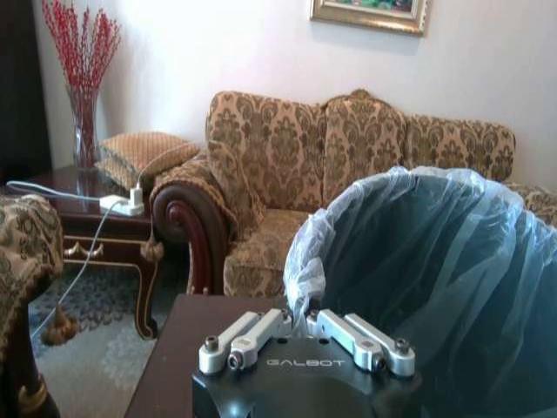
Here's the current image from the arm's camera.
Prompt: Is pixel (137, 107) or pixel (184, 381) the nearer one?
Response: pixel (184, 381)

Prompt: Looking at this photo, what's the depth of pixel (62, 150), in meters?
Response: about 2.03m

Prompt: Compute the depth of pixel (221, 239) in camera coordinates. Use meters.
Response: about 1.27m

Prompt: Can you tell how far pixel (533, 91) is from the camera, in meters?
Response: about 2.14m

Prompt: What depth does the camera see pixel (296, 84) at, in meters?
Response: about 2.04m

